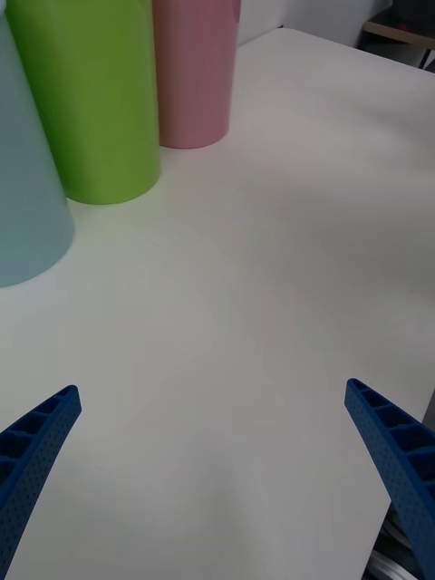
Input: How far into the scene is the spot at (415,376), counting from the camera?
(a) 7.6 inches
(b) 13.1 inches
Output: b
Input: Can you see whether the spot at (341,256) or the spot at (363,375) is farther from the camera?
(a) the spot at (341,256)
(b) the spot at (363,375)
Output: a
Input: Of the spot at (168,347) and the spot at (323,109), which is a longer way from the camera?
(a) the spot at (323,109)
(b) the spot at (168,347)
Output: a
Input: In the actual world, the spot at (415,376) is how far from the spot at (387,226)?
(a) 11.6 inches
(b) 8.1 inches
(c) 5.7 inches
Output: b
